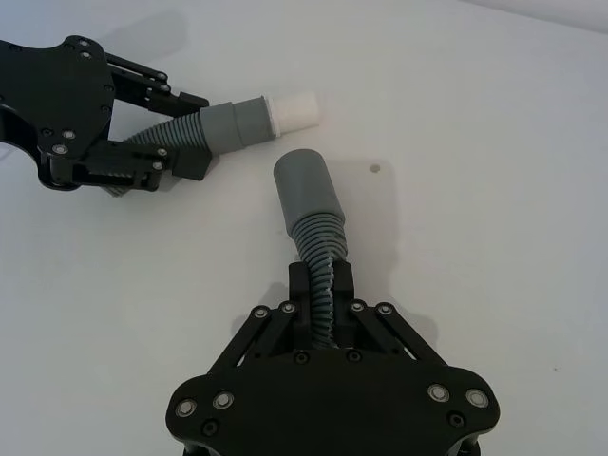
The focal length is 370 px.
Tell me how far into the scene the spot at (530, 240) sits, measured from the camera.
~6.2 inches
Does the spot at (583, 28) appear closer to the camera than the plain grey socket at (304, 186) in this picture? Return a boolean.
false
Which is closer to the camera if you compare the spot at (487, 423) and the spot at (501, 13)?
the spot at (487, 423)
